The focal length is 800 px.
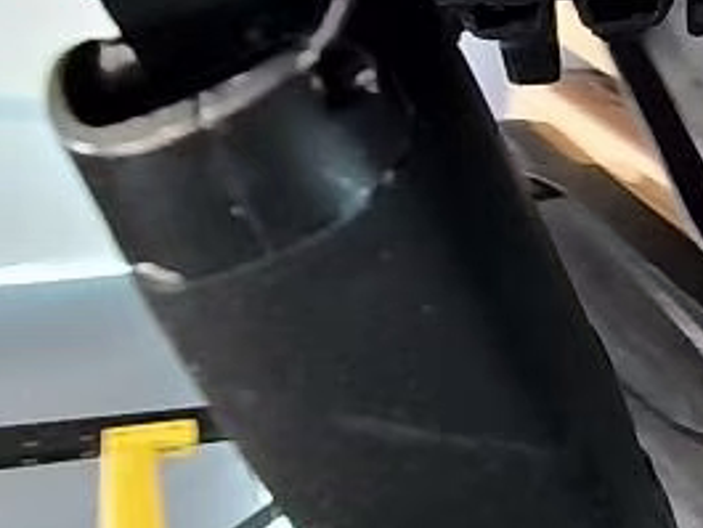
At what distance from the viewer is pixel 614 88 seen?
0.400m

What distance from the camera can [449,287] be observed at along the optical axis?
0.221 feet

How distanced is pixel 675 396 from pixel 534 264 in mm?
266

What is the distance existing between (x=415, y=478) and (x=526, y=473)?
0.034ft

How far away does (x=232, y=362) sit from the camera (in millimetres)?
71

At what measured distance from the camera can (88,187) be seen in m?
0.065

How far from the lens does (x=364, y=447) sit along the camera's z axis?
7.4cm

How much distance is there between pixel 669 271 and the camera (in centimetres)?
31.1

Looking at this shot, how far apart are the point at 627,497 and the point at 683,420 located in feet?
0.810

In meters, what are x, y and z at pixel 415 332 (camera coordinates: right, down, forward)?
(0.005, 0.006, 0.069)

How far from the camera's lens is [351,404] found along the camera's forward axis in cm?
7.2

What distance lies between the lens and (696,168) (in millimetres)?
284

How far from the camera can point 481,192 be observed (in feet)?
0.225

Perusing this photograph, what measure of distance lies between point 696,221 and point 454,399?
0.764ft

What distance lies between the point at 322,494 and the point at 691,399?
0.860ft

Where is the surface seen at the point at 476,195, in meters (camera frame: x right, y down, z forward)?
(0.011, -0.006, 0.068)

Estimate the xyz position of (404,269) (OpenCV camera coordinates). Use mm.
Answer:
(4, 0, 66)
